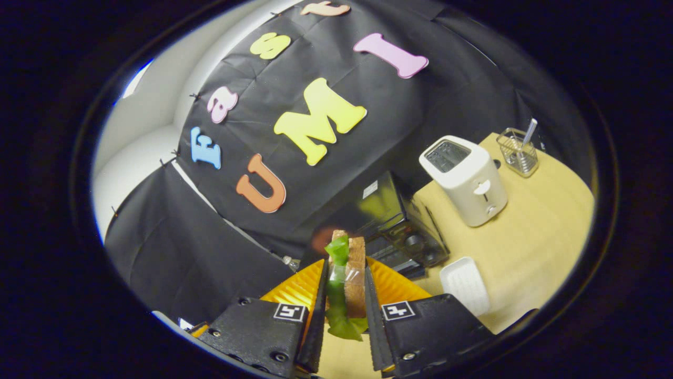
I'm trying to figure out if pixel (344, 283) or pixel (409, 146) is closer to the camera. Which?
Pixel (344, 283)
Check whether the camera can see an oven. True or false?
True
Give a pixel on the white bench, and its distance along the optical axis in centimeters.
Not in view
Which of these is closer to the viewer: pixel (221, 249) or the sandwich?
The sandwich
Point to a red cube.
Red cube not visible
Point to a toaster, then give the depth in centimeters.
(465, 179), 25 centimeters
